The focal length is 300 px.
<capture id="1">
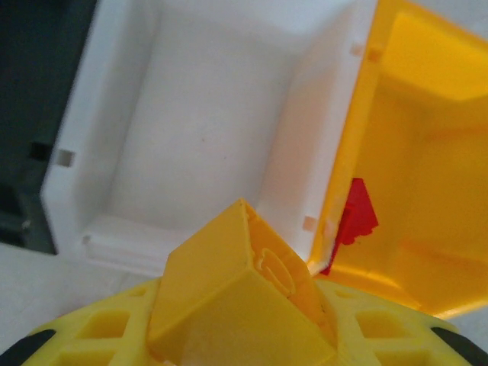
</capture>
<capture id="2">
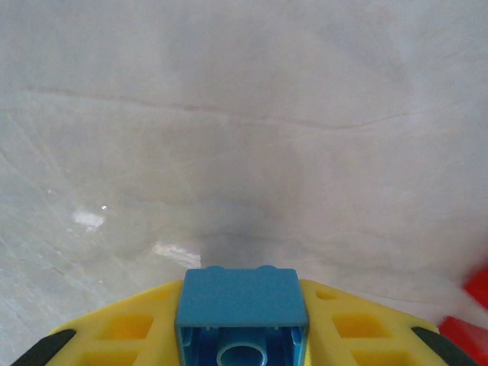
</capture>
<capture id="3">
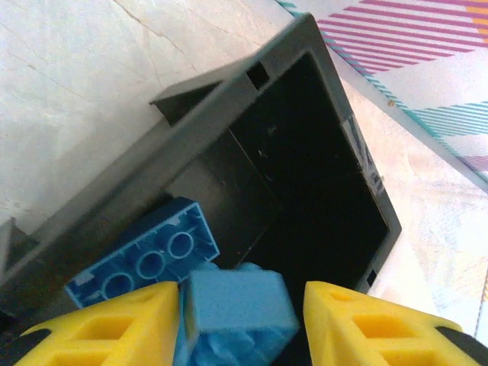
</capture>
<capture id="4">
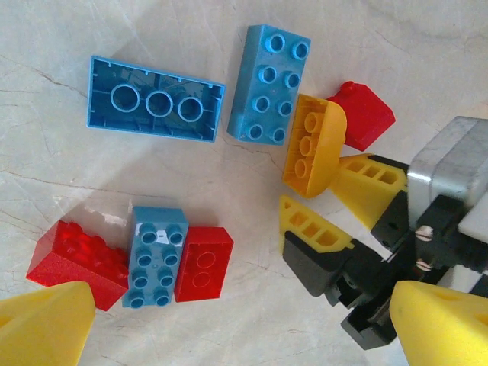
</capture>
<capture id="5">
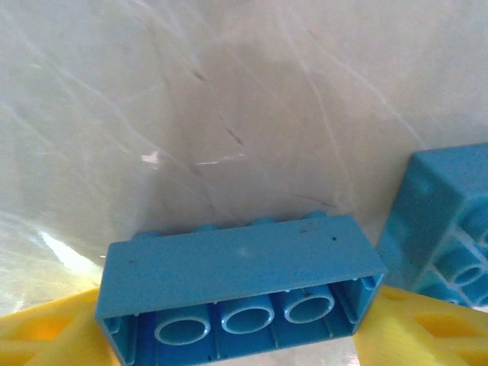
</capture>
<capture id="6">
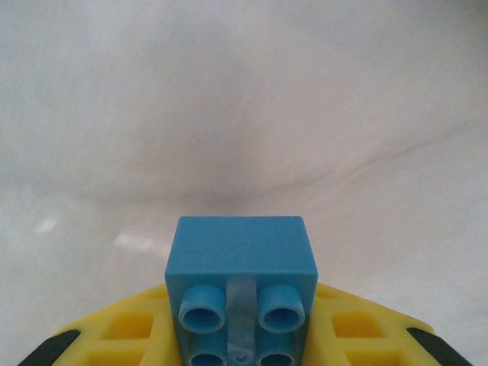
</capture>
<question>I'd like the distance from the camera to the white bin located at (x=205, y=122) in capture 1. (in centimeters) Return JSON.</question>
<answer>{"result_cm": 20.7}</answer>
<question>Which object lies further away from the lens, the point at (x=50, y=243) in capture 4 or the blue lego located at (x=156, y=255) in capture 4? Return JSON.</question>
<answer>{"result": "blue lego located at (x=156, y=255) in capture 4"}</answer>
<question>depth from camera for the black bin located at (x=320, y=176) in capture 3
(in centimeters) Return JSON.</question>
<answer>{"result_cm": 15.4}</answer>
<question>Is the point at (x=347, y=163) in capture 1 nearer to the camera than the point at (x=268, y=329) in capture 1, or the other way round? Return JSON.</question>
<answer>{"result": "point at (x=268, y=329) in capture 1"}</answer>
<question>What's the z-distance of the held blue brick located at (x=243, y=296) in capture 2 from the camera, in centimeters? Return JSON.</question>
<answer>{"result_cm": 7.3}</answer>
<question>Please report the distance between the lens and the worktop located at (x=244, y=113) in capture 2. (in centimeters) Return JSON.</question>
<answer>{"result_cm": 9.5}</answer>
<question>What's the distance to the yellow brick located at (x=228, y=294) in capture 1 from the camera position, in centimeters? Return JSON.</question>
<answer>{"result_cm": 5.8}</answer>
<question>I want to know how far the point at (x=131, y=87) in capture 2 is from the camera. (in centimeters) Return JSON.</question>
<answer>{"result_cm": 9.0}</answer>
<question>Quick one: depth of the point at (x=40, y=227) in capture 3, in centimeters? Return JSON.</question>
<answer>{"result_cm": 12.6}</answer>
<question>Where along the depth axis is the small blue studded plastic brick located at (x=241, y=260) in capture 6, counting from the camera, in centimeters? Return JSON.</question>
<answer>{"result_cm": 6.2}</answer>
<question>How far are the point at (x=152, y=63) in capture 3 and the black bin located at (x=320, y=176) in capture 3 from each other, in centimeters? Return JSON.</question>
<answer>{"result_cm": 10.3}</answer>
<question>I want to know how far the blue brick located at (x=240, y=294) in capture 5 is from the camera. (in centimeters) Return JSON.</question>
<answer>{"result_cm": 6.0}</answer>
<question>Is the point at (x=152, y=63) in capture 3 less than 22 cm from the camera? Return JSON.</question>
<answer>{"result": true}</answer>
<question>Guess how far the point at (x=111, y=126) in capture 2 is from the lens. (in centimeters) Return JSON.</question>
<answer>{"result_cm": 9.3}</answer>
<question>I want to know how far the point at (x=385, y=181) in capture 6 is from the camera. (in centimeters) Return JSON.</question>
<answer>{"result_cm": 13.9}</answer>
